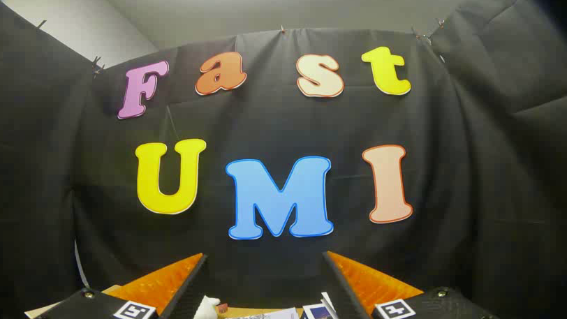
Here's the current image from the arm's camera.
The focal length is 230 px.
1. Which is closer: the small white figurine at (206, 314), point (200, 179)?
the small white figurine at (206, 314)
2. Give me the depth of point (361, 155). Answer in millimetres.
753 mm
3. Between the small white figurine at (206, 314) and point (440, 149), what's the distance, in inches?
40.5 in
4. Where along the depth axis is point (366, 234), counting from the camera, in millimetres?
688 mm
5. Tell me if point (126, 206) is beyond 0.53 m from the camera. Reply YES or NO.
YES
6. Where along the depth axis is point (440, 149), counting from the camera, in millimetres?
721 mm
